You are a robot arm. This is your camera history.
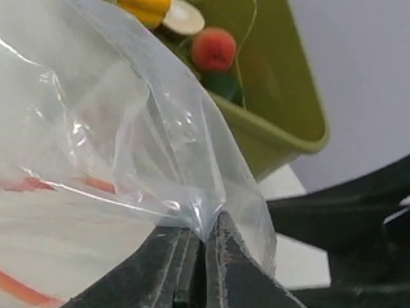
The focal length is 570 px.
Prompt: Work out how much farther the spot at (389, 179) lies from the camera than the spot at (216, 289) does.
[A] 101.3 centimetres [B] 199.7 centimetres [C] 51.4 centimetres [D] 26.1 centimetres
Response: [D]

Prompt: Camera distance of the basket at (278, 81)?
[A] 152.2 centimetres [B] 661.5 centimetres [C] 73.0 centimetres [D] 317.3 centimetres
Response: [C]

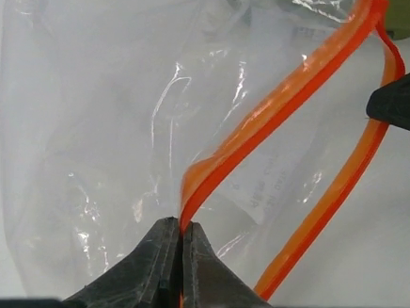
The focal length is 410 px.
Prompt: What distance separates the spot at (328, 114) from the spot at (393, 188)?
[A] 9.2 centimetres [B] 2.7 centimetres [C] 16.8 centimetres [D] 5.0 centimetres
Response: [A]

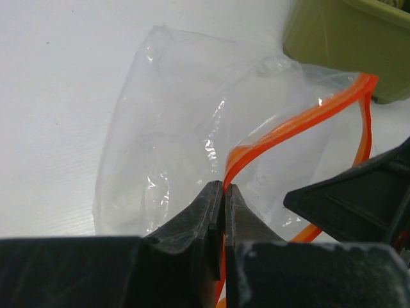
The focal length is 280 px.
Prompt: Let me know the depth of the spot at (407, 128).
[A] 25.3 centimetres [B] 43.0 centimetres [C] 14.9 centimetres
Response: [B]

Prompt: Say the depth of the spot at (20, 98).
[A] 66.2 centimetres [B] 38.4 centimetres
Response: [B]

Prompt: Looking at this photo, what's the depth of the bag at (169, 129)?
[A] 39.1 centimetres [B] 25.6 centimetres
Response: [A]

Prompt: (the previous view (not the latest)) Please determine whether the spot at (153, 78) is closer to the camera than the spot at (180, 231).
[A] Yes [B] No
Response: [B]

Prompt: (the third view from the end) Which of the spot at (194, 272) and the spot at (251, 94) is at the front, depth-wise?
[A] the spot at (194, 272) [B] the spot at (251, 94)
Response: [A]

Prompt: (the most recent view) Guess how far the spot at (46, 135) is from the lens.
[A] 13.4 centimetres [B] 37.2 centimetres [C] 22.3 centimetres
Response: [B]

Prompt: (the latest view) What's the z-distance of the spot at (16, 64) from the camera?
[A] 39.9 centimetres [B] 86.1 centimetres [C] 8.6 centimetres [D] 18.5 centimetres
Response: [A]

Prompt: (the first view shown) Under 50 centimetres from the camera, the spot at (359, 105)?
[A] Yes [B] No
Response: [B]

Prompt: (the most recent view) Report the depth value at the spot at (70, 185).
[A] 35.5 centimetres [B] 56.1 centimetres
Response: [A]

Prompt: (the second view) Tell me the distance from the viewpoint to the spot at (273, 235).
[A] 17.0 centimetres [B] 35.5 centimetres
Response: [B]

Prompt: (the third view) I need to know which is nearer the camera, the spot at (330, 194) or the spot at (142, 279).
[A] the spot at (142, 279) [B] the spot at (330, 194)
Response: [A]

